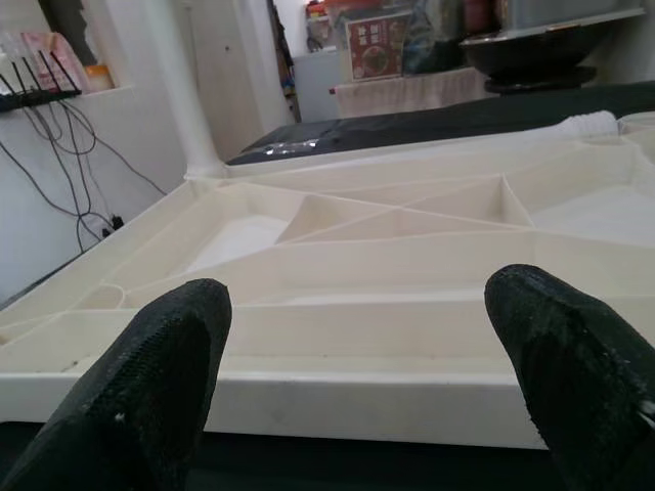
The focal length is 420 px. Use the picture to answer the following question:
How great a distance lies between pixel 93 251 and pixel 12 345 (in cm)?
13.6

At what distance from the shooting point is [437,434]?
156 mm

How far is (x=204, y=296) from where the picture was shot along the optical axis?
0.297ft

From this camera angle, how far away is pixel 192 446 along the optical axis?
0.256 feet

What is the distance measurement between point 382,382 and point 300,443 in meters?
0.057

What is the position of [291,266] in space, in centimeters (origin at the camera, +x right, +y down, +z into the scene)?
(-2.3, 1.5, 26.7)

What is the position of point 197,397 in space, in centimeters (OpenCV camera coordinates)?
(-2.5, 3.0, 8.1)

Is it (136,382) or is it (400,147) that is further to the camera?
(400,147)

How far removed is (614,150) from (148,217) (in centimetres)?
44.5

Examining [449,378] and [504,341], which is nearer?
[504,341]

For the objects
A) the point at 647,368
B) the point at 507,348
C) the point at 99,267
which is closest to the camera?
the point at 647,368

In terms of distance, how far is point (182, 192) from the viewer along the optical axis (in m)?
0.481

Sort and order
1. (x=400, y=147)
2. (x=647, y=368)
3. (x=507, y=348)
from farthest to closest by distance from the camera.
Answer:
1. (x=400, y=147)
2. (x=507, y=348)
3. (x=647, y=368)

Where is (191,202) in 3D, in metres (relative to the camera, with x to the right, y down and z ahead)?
(-0.157, -0.047, 0.478)

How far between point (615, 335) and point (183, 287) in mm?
83

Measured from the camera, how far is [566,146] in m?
0.391

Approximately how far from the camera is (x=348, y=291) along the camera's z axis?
26.6 centimetres

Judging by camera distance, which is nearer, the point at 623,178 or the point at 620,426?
the point at 620,426

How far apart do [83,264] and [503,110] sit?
2.094 feet

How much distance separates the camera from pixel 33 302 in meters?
0.278

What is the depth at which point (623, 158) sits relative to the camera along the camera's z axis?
1.193 feet

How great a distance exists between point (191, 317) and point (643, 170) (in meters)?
0.409

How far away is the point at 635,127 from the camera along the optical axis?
0.387 metres
